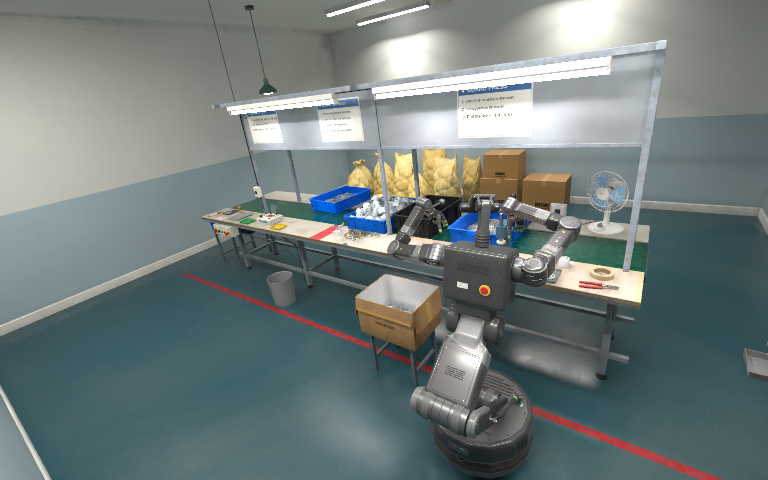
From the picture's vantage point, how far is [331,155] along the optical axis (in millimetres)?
6855

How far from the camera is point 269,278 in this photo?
3.446 m

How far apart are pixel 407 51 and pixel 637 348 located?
5.079 metres

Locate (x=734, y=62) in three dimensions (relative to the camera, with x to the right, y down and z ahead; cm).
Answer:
(358.2, -181.4, 367.9)

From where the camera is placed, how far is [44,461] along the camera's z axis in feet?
6.991

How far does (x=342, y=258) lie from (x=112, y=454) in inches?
92.82

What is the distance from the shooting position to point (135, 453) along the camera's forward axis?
83.00 inches

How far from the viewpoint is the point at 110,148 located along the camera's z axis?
405.5 centimetres

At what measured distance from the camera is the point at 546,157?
505.6 centimetres

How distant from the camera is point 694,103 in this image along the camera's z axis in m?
3.968

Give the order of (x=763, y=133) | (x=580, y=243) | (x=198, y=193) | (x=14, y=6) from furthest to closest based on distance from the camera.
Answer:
1. (x=198, y=193)
2. (x=763, y=133)
3. (x=14, y=6)
4. (x=580, y=243)

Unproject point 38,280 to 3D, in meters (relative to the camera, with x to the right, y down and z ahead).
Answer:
(-3.567, 0.418, 3.717)

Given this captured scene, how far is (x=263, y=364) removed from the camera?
2.697m

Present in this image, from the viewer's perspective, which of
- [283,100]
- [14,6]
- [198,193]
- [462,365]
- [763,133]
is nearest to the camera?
[462,365]

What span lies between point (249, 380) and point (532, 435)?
73.19 inches

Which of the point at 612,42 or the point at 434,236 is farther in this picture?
the point at 612,42

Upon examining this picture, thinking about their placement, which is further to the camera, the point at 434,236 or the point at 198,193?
the point at 198,193

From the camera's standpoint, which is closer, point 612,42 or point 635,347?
point 635,347

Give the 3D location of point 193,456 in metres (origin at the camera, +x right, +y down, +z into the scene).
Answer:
(-1.082, 1.229, 2.044)

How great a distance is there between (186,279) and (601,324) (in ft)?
13.924

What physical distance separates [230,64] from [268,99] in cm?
297.8

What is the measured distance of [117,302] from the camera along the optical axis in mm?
3906

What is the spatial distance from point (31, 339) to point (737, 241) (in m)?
6.893
